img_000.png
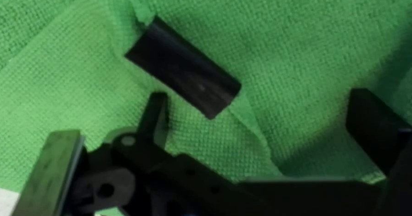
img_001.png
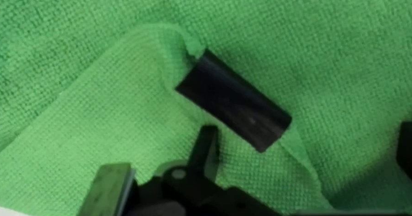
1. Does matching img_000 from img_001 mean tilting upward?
no
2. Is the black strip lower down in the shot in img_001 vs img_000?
yes
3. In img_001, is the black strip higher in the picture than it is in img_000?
no
